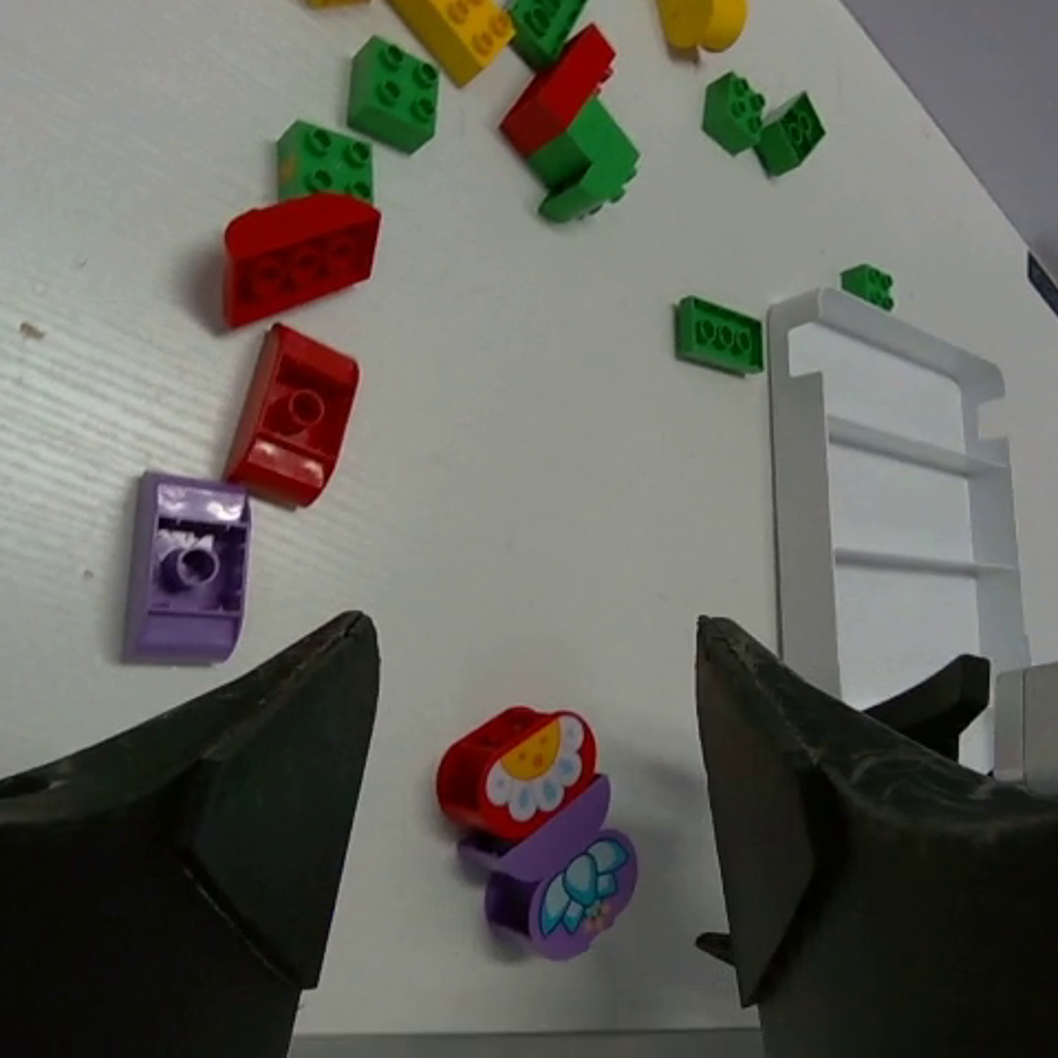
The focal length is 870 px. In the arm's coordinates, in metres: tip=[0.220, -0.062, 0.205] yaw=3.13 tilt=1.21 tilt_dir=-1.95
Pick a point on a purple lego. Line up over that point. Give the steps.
Purple lego: at (192, 523)
Where the gripper would land: (172, 660)
Offset right in the image ≈ 0.000 m
Offset up in the image ≈ 0.044 m
Image right, in the arm's axes = (cos(yaw), sin(yaw)) = (cos(3.13), sin(3.13)) = (-1.000, 0.012)
Image up, in the arm's axes = (-sin(yaw), cos(yaw)) = (-0.012, -1.000)
Move = offset right × image right + offset up × image up = 0.000 × (-1.000, 0.012) + 0.044 × (-0.012, -1.000) = (-0.001, -0.044) m
Target = tip + move = (0.220, -0.062) + (-0.001, -0.044) = (0.219, -0.106) m
Distance to move = √((-0.001)² + (-0.044)²) = 0.044 m
Lined up to begin with (within 0.02 m)? 0.044 ≥ 0.02, so no
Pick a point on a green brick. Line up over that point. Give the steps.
Green brick: at (393, 100)
Where the gripper would land: (172, 660)
Offset right in the image ≈ 0.061 m
Offset up in the image ≈ 0.224 m
Image right, in the arm's axes = (cos(yaw), sin(yaw)) = (cos(3.13), sin(3.13)) = (-1.000, 0.012)
Image up, in the arm's axes = (-sin(yaw), cos(yaw)) = (-0.012, -1.000)
Move = offset right × image right + offset up × image up = 0.061 × (-1.000, 0.012) + 0.224 × (-0.012, -1.000) = (-0.064, -0.223) m
Target = tip + move = (0.220, -0.062) + (-0.064, -0.223) = (0.156, -0.285) m
Distance to move = √((-0.064)² + (-0.223)²) = 0.232 m
Lined up to begin with (within 0.02 m)? 0.232 ≥ 0.02, so no
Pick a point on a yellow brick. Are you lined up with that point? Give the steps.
Yellow brick: at (466, 34)
Where the gripper would land: (172, 660)
Offset right in the image ≈ 0.096 m
Offset up in the image ≈ 0.274 m
Image right, in the arm's axes = (cos(yaw), sin(yaw)) = (cos(3.13), sin(3.13)) = (-1.000, 0.012)
Image up, in the arm's axes = (-sin(yaw), cos(yaw)) = (-0.012, -1.000)
Move = offset right × image right + offset up × image up = 0.096 × (-1.000, 0.012) + 0.274 × (-0.012, -1.000) = (-0.099, -0.273) m
Target = tip + move = (0.220, -0.062) + (-0.099, -0.273) = (0.121, -0.335) m
Distance to move = √((-0.099)² + (-0.273)²) = 0.290 m
Lined up (within 0.02 m)? 0.290 ≥ 0.02, so no
